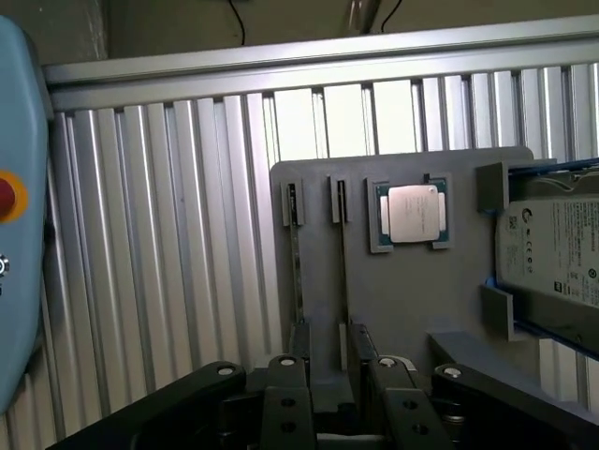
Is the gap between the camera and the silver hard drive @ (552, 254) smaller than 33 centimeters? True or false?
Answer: True
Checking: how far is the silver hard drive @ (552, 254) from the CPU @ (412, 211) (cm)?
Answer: 9.3
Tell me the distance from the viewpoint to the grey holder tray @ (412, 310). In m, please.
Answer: 0.293
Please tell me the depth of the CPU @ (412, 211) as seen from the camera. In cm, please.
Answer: 27.6
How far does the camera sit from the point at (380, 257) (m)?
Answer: 0.292
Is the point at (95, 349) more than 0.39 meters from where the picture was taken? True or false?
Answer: False
